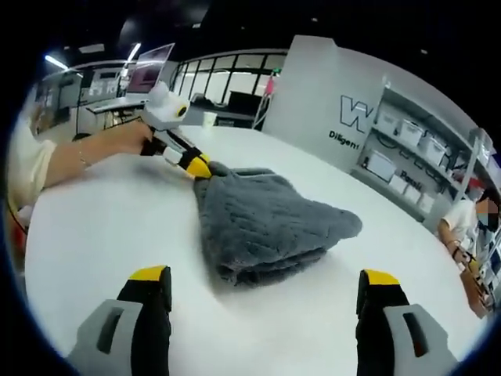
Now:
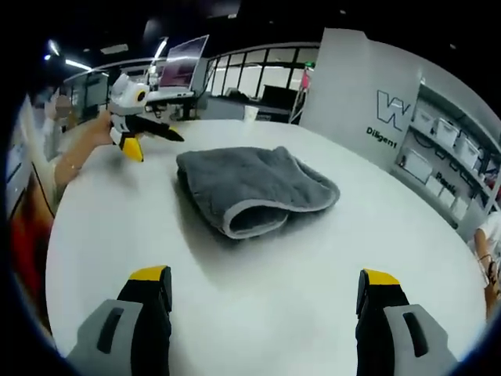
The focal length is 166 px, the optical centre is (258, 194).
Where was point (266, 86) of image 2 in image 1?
[232, 92]
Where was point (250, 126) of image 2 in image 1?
[209, 132]
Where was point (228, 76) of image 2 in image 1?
[196, 81]
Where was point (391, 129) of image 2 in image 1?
[354, 132]
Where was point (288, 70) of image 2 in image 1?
[255, 75]
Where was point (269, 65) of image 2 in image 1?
[237, 71]
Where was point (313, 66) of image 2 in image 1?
[279, 72]
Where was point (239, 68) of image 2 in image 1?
[208, 74]
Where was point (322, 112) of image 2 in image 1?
[285, 117]
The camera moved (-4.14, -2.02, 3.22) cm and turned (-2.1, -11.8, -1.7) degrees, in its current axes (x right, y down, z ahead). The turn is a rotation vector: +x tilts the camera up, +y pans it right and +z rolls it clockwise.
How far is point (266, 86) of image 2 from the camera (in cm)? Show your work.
Same point in image 1: (232, 92)
Lens distortion: too large to triangulate
Depth ≈ 320.9 cm
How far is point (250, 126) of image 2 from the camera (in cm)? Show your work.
Same point in image 1: (209, 132)
Lens distortion: too large to triangulate
Depth ≈ 71.3 cm
